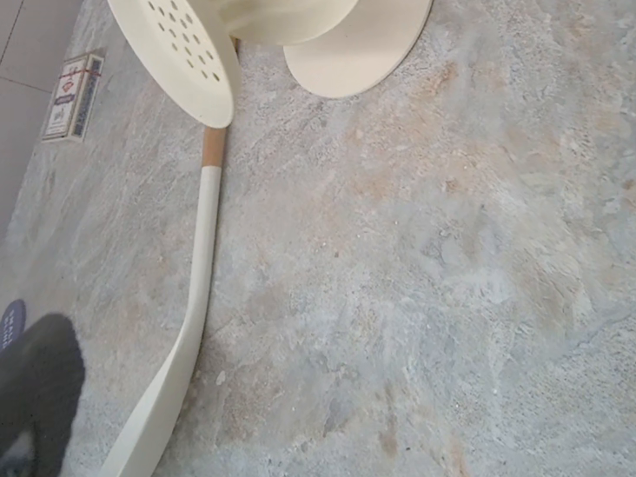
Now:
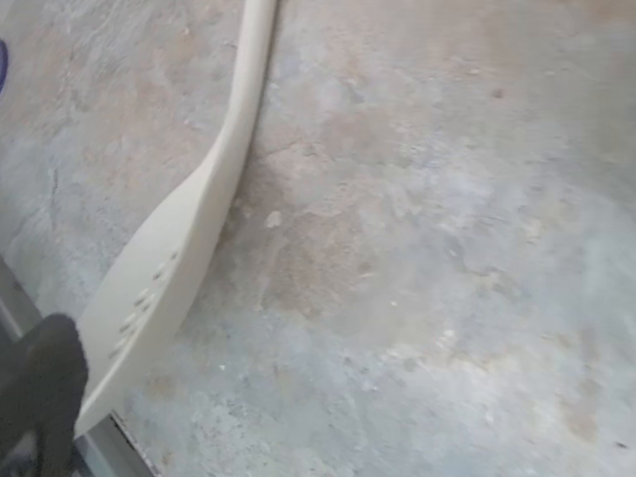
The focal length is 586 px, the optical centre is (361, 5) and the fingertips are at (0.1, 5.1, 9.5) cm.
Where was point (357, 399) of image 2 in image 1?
out of view
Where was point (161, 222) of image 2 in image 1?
[145, 400]
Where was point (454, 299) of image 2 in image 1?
[324, 392]
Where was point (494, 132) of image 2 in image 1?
[336, 278]
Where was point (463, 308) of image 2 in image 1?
[329, 396]
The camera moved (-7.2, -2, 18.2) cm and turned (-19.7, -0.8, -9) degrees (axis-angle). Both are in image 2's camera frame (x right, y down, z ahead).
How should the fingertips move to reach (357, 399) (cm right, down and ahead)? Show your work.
Match in image 1: out of view, so can't triangulate
Depth by eye ≈ 22.2 cm
Right of the camera ≈ -0.1 cm
Down from the camera ≈ 13.9 cm
Offset = (right, down, depth) − fingertips = (-0.1, 13.9, 22.2) − (0.1, 5.1, 9.5) = (-0.2, 8.8, 12.7) cm
Between the fingers? no
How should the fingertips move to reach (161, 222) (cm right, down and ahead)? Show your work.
Match in image 1: (145, 400)
Lens distortion: small, but non-square pixels can throw off triangulation
Depth by eye ≈ 29.8 cm
Right of the camera ≈ -10.2 cm
Down from the camera ≈ 10.3 cm
Offset = (right, down, depth) − fingertips = (-10.2, 10.3, 29.8) − (0.1, 5.1, 9.5) = (-10.3, 5.2, 20.3) cm
Between the fingers? no
